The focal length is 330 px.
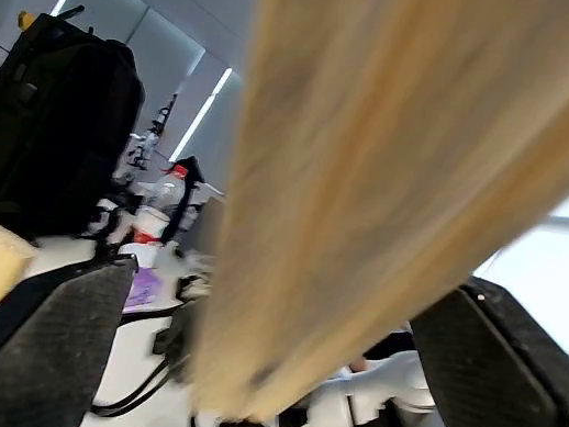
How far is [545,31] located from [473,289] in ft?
0.15

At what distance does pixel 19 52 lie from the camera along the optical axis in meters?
0.60

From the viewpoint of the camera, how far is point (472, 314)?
6.4 centimetres

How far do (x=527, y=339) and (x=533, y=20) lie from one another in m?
0.05

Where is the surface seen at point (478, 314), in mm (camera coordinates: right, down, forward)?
(37, 19, 63)

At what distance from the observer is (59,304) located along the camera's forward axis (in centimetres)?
6.1

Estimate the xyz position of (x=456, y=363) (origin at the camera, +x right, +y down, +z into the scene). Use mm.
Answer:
(36, 32, 68)

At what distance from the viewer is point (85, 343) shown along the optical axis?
0.07m

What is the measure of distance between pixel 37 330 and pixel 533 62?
0.09 meters

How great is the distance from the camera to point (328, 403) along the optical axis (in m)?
0.29

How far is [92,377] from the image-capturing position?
7.2cm

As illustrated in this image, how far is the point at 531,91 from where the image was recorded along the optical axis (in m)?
0.06

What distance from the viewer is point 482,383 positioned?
6.0 centimetres

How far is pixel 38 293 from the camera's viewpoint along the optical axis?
0.06 meters

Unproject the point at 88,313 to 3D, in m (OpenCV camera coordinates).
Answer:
(-0.043, 0.022, 0.071)

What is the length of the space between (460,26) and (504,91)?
0.01 meters
